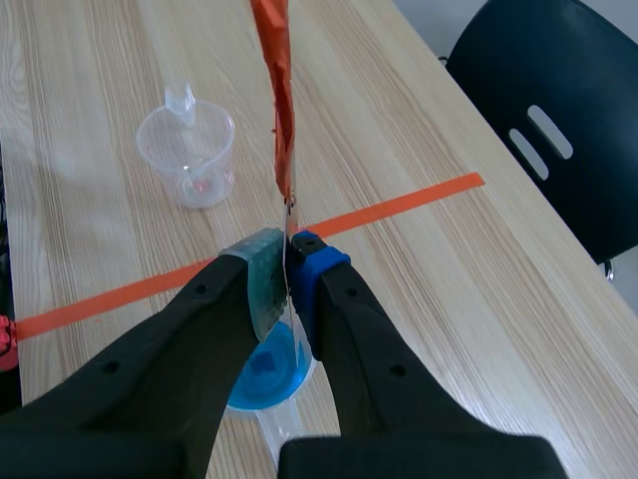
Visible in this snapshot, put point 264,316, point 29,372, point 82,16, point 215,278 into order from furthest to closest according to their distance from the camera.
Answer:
point 82,16 > point 29,372 > point 264,316 > point 215,278

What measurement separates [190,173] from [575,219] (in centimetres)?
55.5

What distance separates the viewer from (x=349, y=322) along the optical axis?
78mm

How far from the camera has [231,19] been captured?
60.8 centimetres

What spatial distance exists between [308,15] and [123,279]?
1.621 ft

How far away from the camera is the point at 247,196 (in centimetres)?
46.4

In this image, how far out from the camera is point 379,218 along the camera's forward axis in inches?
18.05

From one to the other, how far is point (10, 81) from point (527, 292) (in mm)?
714

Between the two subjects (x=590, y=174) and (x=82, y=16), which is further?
(x=82, y=16)

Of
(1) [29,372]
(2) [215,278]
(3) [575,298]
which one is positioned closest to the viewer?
(2) [215,278]

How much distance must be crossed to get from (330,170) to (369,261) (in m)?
0.130

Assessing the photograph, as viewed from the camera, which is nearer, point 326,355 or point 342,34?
point 326,355

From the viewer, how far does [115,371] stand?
0.064m

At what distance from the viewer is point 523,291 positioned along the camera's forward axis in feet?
1.402

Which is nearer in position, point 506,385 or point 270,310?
point 270,310

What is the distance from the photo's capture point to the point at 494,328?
1.333 feet

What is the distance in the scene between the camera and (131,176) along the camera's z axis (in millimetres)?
465

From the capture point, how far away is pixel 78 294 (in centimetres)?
39.6

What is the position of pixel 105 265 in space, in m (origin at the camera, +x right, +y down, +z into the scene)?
(-0.234, 0.030, 0.412)

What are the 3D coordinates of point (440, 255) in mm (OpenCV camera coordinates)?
(130, 21, 442)

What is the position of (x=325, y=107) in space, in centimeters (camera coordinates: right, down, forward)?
(0.0, -17.8, 53.5)

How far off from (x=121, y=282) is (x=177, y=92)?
27.8 cm

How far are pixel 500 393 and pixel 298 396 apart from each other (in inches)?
7.76
